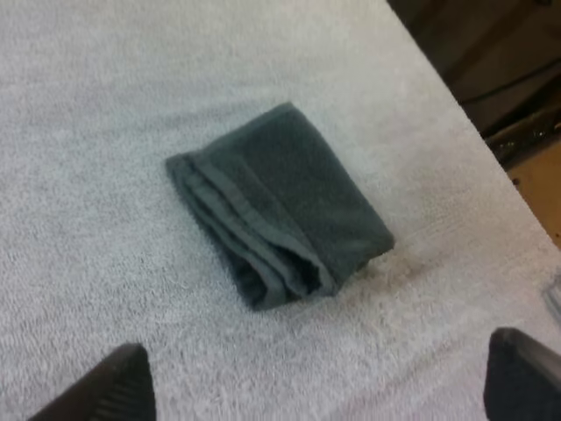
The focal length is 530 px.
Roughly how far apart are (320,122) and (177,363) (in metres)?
0.281

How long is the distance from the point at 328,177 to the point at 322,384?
0.167 m

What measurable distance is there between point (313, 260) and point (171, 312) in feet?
0.365

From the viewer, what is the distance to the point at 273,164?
42.7cm

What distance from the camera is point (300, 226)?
41.5 cm

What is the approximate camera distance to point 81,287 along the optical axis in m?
0.353

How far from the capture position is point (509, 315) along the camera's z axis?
53.9 centimetres

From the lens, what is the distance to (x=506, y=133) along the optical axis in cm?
104.3

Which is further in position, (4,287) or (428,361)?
(428,361)

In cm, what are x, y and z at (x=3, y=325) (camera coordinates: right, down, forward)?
(-17.3, 6.4, 32.4)

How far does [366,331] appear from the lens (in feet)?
1.450

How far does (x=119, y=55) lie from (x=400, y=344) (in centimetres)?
33.9

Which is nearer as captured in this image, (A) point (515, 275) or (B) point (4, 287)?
(B) point (4, 287)

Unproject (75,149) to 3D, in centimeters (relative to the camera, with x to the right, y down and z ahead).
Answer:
(-15.9, -5.2, 39.5)

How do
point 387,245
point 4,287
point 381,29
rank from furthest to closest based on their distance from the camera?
point 381,29 > point 387,245 > point 4,287

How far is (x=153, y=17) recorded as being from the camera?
49.1 cm

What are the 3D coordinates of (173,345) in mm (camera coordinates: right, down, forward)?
(-80, 85, 364)

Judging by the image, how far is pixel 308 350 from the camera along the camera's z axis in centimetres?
40.8

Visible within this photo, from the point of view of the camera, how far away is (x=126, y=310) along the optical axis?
0.360 metres

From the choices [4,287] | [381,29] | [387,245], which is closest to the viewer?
[4,287]

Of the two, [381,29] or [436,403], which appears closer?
[436,403]

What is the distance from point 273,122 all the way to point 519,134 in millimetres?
746

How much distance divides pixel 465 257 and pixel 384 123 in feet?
0.544
